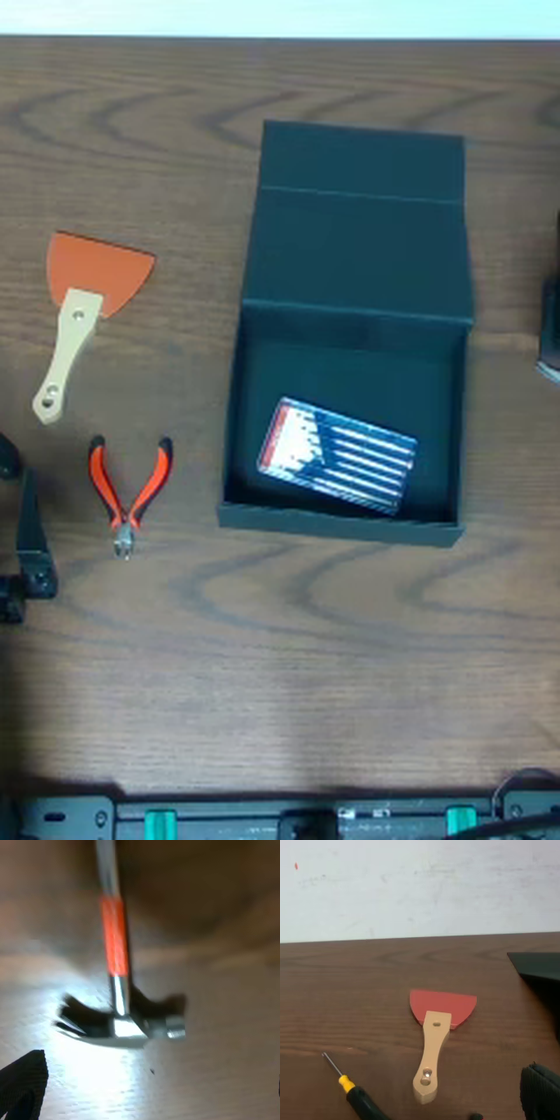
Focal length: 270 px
**Find the distance between the scraper located at x=435, y=1038 and the camera. Answer in centimeters. Digits only.**
31.7

**Find the distance between the point at x=317, y=974 and the camera. Answer in centimeters. Digits only.**
48.1

**Find the distance between the point at x=499, y=1031 and the camera. Answer in centimeters. Digits only.**
35.5

**Find the distance between the point at x=540, y=1031 and the camera. Answer in centimeters. Digits only.**
35.6

**Find the distance between the point at x=312, y=1059 and the camera. Answer in centimeters. Digits only.**
30.7

**Find the distance between the point at x=420, y=1012 and the camera. Answer in centimeters. Digits only.**
36.4

